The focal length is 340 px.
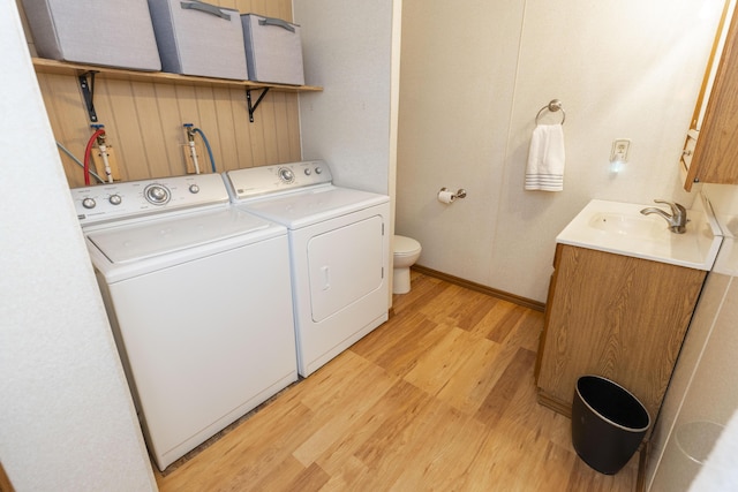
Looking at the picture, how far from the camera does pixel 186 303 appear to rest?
4.19 ft

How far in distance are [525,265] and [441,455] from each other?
4.98 ft

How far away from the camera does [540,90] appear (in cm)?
212

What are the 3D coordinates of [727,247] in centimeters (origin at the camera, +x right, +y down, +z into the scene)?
(107, 0, 104)

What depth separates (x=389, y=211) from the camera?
2111mm

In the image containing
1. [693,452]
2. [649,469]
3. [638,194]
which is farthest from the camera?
[638,194]

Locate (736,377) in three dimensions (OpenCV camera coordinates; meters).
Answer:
(0.76, 0.27, 0.71)

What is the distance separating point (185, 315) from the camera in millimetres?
1282

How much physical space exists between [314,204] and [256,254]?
0.52 metres

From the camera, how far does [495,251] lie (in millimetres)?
2602

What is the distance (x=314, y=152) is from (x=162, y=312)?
1.53m

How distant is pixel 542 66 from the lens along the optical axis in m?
2.09

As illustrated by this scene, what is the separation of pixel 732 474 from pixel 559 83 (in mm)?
2058

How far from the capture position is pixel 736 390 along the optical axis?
0.69 metres

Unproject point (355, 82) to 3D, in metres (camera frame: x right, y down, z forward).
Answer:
(-0.08, -0.96, 2.02)

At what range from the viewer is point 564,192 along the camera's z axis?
2182mm

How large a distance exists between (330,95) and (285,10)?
592 millimetres

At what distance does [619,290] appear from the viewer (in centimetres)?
137

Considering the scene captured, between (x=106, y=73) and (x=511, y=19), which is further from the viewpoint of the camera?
(x=511, y=19)

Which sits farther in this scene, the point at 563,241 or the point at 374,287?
the point at 374,287

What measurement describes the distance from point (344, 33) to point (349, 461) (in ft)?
7.16

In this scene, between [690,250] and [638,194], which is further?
[638,194]

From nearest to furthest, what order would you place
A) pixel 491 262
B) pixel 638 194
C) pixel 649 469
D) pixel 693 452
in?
pixel 693 452 → pixel 649 469 → pixel 638 194 → pixel 491 262
